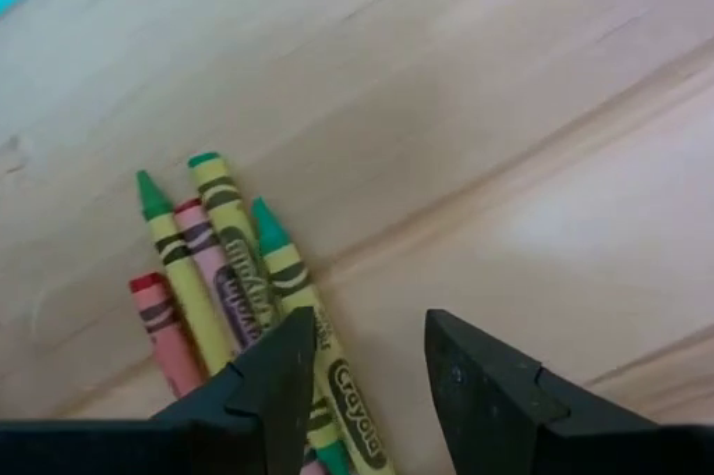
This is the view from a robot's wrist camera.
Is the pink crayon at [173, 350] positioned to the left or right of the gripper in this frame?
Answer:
From what I can see, left.
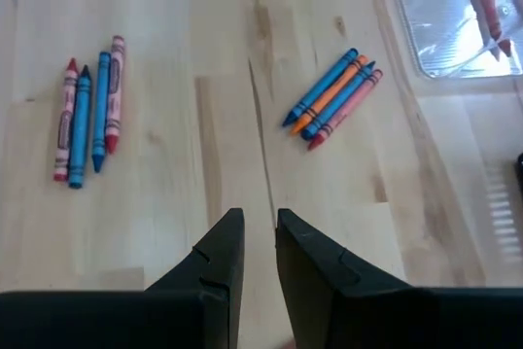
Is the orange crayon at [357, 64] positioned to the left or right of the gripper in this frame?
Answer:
From what I can see, right.
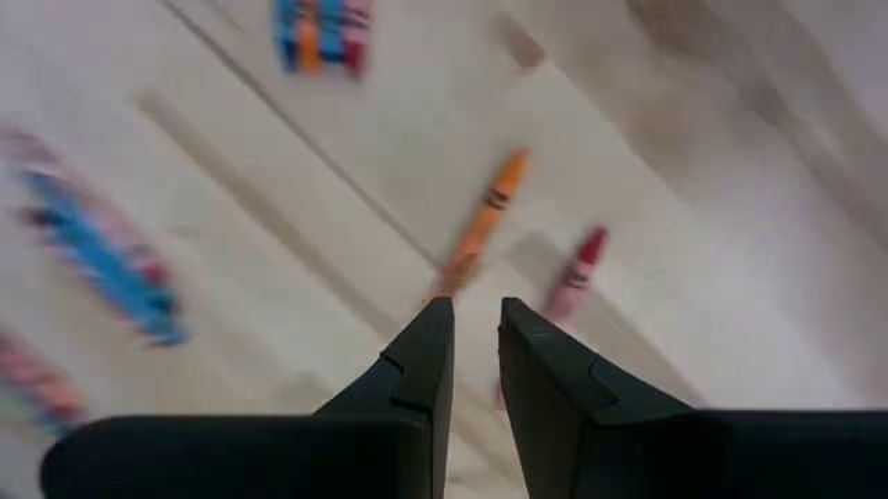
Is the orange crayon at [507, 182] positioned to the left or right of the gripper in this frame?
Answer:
From what I can see, right.
